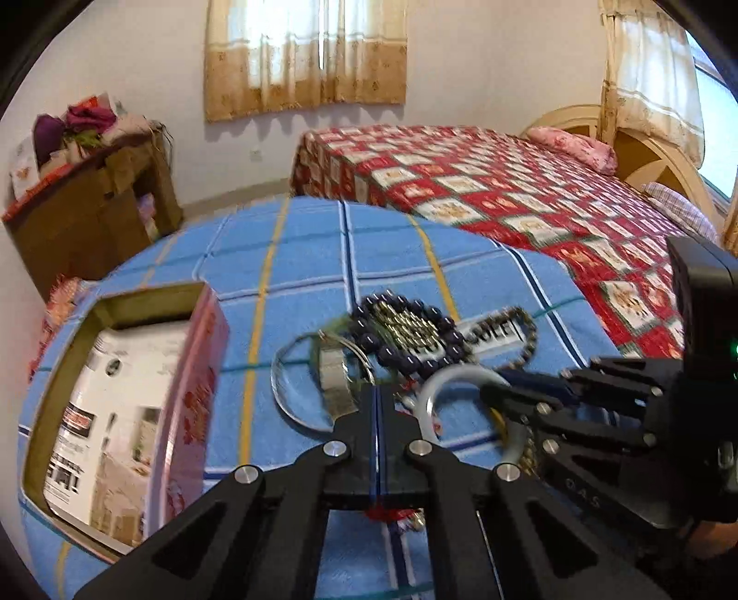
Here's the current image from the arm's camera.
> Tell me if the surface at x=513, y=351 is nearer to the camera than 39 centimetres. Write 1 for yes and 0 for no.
1
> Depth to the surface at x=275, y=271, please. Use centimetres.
Roughly 26 centimetres.
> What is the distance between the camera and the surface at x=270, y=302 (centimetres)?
Roughly 23 centimetres.
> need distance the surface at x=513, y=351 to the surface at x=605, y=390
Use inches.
Roughly 3 inches.
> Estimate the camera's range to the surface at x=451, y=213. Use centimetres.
Roughly 39 centimetres.
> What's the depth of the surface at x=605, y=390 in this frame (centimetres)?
Roughly 12 centimetres.
